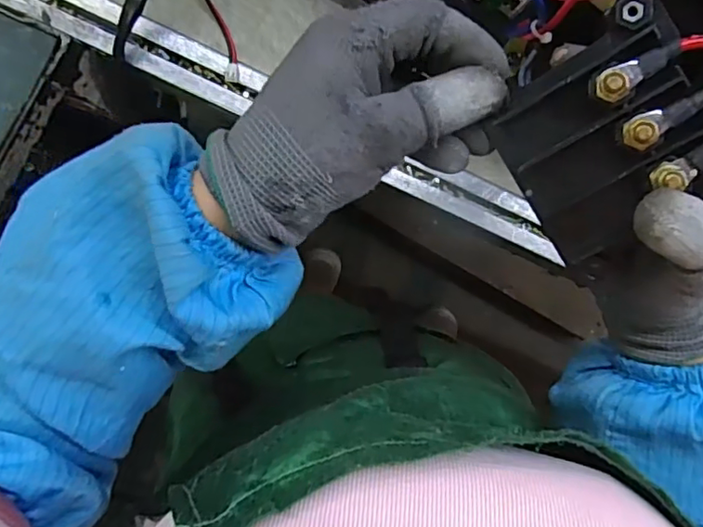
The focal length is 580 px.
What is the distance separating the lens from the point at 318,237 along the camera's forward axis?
4.007 feet

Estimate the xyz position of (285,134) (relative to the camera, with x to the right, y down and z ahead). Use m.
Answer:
(-0.025, -0.050, 0.221)

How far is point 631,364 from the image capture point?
301 mm

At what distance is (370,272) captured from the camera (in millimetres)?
1266

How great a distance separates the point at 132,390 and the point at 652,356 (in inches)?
9.74

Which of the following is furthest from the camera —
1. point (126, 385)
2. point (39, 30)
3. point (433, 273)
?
point (433, 273)

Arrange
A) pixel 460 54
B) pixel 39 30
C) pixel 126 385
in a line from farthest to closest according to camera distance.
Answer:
1. pixel 39 30
2. pixel 126 385
3. pixel 460 54

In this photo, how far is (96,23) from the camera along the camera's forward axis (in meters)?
0.478

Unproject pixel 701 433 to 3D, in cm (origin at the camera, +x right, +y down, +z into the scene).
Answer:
(16.8, 8.1, 27.3)

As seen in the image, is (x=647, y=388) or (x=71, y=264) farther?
(x=647, y=388)

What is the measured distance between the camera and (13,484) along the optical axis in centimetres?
25.0

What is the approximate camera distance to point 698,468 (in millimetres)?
282

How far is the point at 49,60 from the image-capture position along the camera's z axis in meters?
0.451

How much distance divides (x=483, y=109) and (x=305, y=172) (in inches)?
3.11

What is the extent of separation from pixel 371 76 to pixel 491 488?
16.4 centimetres

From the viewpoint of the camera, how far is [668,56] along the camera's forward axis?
0.210m

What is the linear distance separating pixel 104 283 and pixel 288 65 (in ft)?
0.367

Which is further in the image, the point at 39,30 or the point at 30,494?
the point at 39,30

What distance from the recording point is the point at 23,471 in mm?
254

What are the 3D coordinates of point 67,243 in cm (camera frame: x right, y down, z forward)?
(-10.6, -0.9, 22.9)

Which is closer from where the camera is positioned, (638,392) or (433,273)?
(638,392)

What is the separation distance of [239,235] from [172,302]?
0.035 meters
